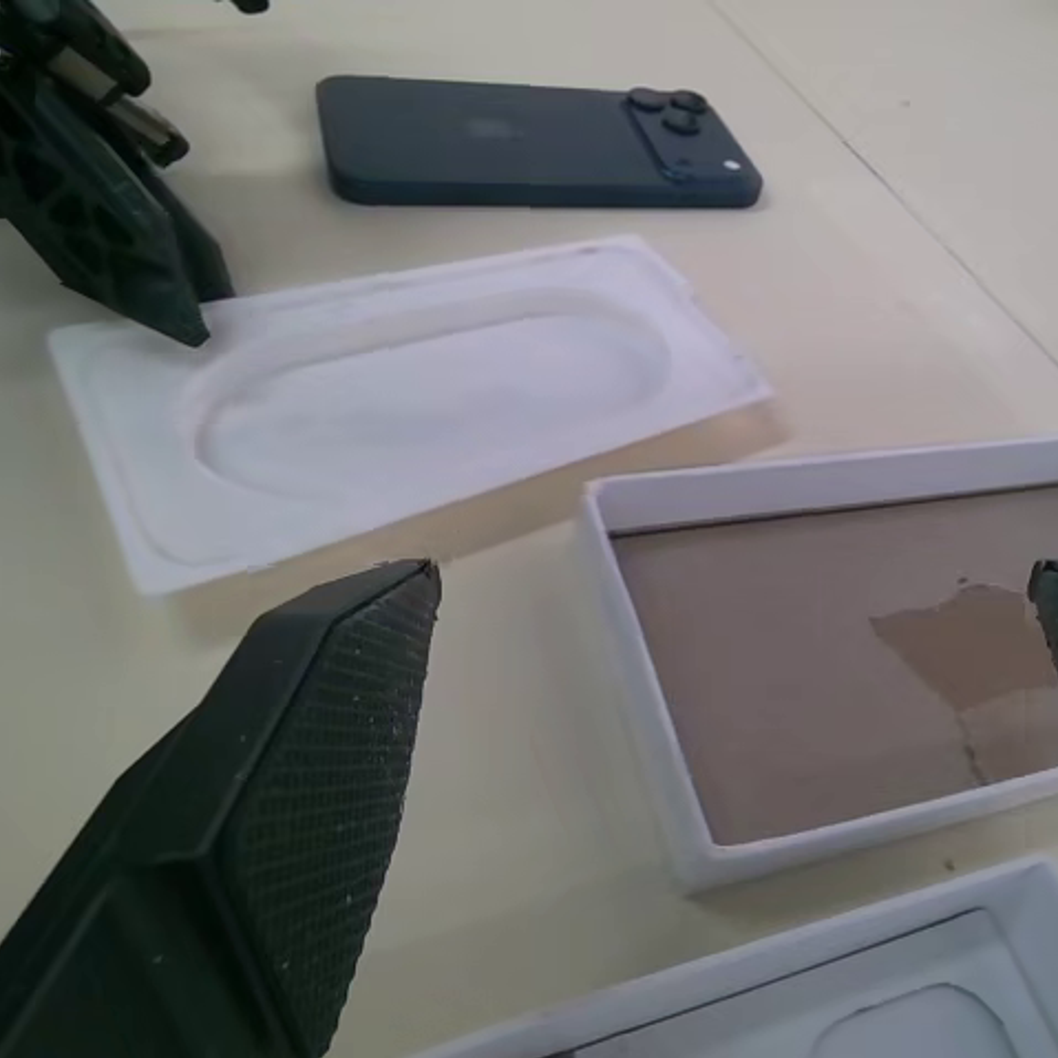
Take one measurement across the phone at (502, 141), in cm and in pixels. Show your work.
Real span ≈ 16.8 cm
Edge pixels: (322, 139), (735, 144)
Apparent span = sqrt((735 - 322)^2 + (144 - 139)^2) = 413 px
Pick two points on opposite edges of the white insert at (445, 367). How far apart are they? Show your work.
Real span ≈ 19.0 cm
Edge pixels: (93, 466), (695, 298)
Apparent span = sqrt((695 - 93)^2 + (466 - 298)^2) = 625 px
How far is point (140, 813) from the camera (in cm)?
5.6
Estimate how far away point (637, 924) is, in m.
0.170
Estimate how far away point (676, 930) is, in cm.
17.1
